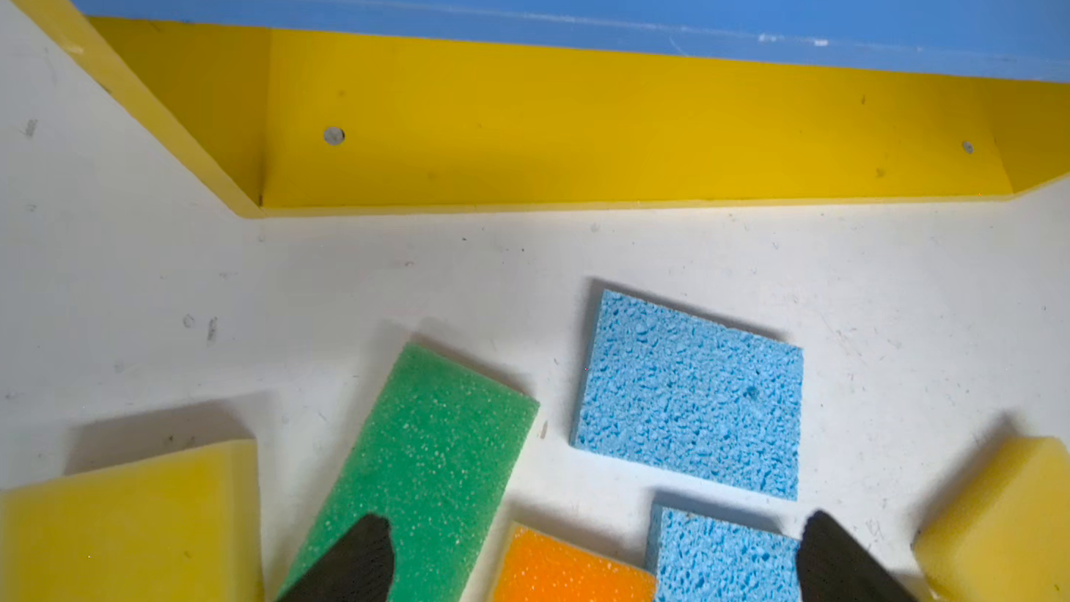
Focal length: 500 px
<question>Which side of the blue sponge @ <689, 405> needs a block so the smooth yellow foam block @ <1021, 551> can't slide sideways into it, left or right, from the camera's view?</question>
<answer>Right</answer>
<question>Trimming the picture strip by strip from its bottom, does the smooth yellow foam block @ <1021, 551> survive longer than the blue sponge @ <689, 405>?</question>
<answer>No</answer>
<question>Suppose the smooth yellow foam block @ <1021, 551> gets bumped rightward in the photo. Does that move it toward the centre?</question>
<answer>No</answer>
